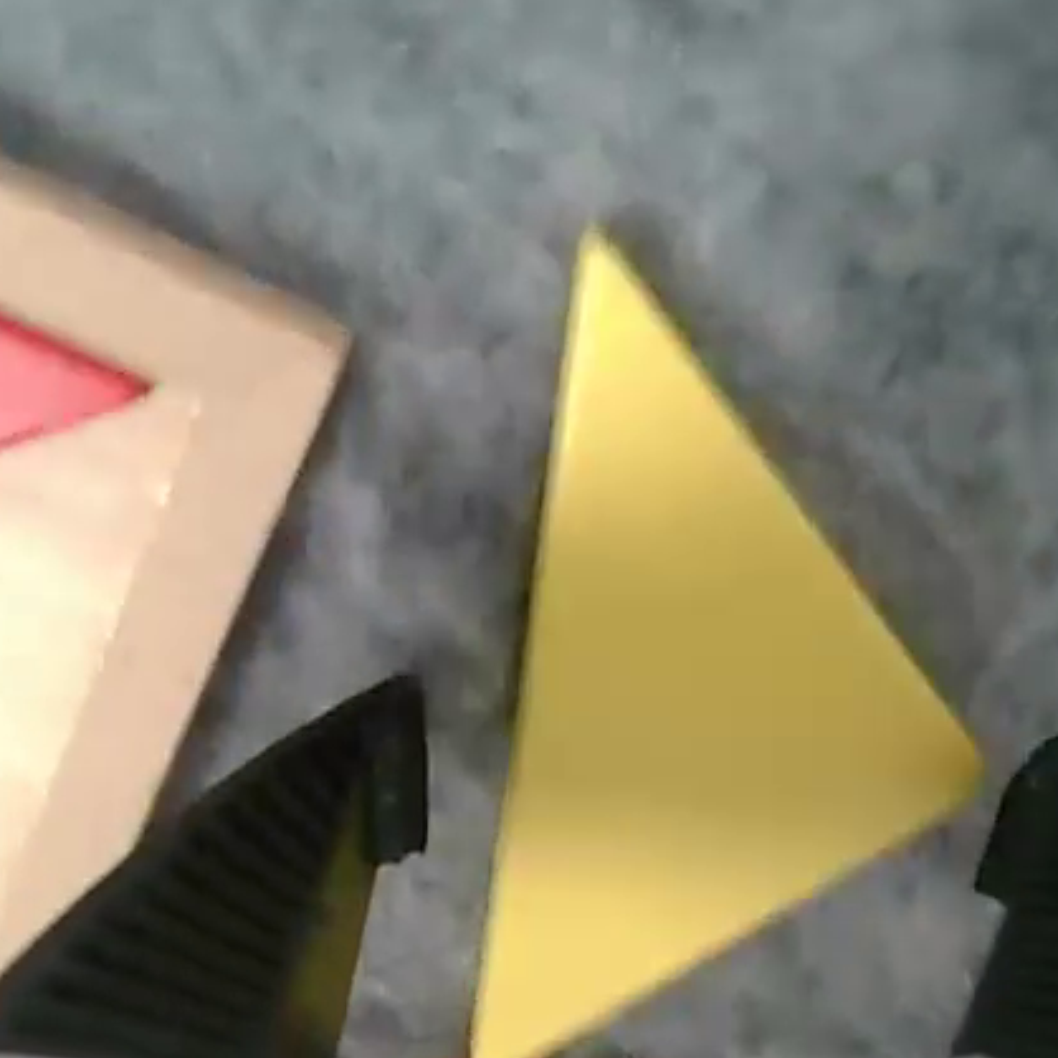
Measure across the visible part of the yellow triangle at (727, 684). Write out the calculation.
Actual span ≈ 4.2 cm
Opposite edges: (521, 657), (955, 715)
Apparent span = √((955 - 521)² + (715 - 657)²) = 438 px
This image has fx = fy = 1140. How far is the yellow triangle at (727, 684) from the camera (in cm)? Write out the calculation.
Distance from the camera = focal length · actual span / apparent span = 1140 · 4.2 / 438 = 10.9 cm
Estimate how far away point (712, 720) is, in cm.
10.9
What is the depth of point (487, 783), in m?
0.123
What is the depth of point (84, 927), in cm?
8.5
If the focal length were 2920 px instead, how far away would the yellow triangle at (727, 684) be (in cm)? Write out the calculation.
Distance from the camera = focal length · actual span / apparent span = 2920 · 4.2 / 438 = 28.0 cm
